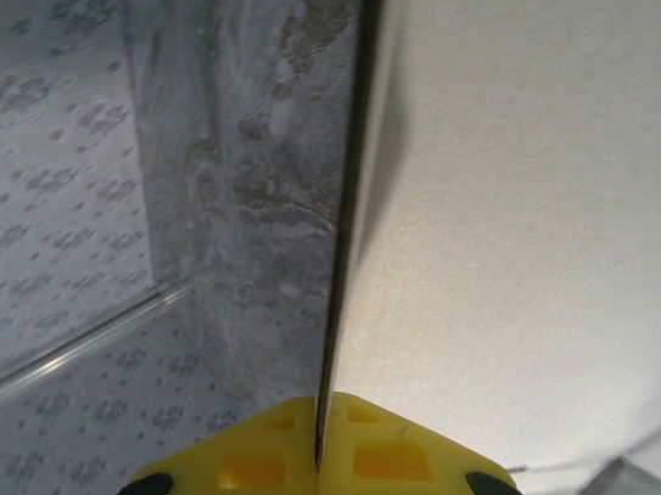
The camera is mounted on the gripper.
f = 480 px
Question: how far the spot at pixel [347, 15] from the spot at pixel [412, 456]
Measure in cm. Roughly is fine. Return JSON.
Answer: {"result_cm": 19}

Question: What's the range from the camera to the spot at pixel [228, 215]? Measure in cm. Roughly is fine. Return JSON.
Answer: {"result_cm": 42}

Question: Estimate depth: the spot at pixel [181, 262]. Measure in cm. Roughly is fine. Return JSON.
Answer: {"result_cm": 61}

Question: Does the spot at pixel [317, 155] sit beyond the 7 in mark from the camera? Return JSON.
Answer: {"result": true}

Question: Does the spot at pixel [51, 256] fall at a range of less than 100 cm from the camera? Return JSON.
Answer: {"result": true}

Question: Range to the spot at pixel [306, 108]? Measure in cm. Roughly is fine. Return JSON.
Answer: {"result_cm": 26}

